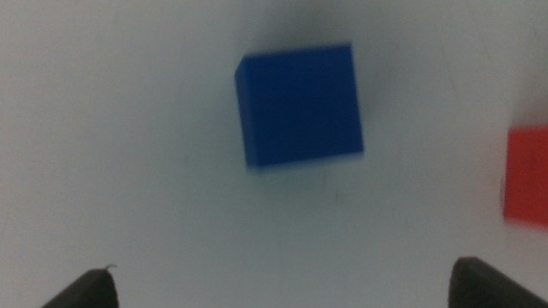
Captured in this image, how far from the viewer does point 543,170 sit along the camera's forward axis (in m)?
0.275

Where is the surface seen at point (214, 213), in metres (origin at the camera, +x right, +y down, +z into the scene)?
(-0.032, 0.032, 0.289)

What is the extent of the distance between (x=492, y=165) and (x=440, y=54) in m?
0.070

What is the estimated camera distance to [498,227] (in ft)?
1.028

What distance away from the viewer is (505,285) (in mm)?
100

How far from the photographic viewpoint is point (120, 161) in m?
0.280

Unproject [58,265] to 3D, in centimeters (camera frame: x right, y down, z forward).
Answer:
(-11.0, 5.7, 27.6)

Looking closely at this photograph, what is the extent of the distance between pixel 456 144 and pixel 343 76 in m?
0.099

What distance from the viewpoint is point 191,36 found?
286 mm

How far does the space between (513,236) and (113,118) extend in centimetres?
23.3

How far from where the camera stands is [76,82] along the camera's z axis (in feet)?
0.905

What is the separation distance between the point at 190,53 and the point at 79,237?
11.1 cm

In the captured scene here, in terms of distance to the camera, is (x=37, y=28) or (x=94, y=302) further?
(x=37, y=28)

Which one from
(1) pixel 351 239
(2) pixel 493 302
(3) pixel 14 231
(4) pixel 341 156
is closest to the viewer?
(2) pixel 493 302

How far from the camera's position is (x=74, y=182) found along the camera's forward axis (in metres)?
0.277

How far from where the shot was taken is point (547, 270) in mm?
318

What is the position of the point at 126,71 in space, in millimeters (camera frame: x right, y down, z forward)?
(-76, -43, 280)

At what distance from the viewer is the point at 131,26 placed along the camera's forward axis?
0.920ft

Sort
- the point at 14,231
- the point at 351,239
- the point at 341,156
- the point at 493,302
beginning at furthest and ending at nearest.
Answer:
the point at 351,239 > the point at 14,231 > the point at 341,156 > the point at 493,302

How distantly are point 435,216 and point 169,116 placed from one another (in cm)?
15.8

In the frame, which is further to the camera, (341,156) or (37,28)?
(37,28)

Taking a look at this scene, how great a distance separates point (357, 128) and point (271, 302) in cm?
11.0
